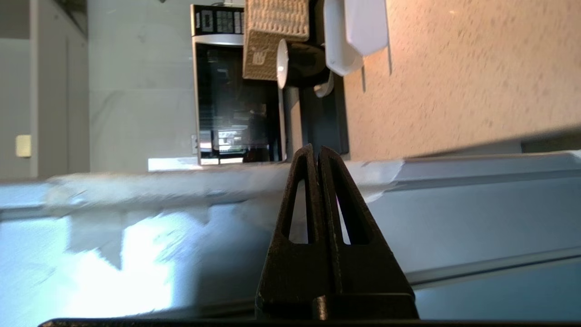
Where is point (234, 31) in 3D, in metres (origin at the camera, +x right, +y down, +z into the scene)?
(-0.190, -0.455, 0.985)

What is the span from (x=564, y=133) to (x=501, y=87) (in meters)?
0.062

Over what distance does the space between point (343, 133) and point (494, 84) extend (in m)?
0.320

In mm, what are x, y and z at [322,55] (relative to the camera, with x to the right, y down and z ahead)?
(62, -216, 570)

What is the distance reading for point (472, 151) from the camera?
0.951ft

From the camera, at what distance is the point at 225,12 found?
0.975 meters

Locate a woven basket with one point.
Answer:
(277,36)

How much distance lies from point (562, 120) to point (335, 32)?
0.306 m

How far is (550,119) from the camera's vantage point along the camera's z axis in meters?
0.215

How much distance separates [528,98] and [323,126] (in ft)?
1.491

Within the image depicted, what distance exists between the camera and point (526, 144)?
23.8 centimetres

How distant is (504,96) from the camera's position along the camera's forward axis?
0.811 ft

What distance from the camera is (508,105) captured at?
0.802 feet

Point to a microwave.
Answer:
[236, 95]

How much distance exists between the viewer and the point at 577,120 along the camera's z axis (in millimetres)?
198

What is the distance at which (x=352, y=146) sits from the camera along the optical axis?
0.539 m
